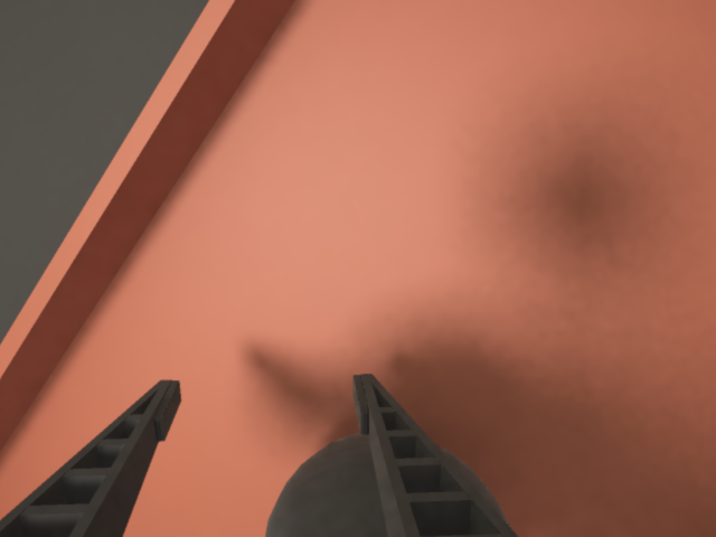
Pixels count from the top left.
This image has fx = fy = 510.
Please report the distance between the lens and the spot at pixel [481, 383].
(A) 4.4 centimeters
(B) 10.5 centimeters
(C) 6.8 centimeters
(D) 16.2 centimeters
D
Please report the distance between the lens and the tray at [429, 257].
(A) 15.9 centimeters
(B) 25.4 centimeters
A
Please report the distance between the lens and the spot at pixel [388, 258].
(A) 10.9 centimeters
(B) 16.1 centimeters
B
